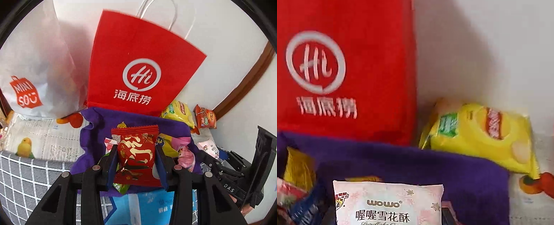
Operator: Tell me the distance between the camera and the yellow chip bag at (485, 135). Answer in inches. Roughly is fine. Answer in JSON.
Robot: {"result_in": 12}
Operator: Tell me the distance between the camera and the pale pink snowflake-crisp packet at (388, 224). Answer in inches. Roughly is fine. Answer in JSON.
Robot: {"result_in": 4}
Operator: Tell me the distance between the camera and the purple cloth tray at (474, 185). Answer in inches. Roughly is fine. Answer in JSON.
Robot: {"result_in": 10}
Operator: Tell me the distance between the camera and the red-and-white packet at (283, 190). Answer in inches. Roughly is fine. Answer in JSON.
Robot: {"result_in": 9}
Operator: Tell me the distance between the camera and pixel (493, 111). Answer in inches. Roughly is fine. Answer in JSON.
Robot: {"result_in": 14}
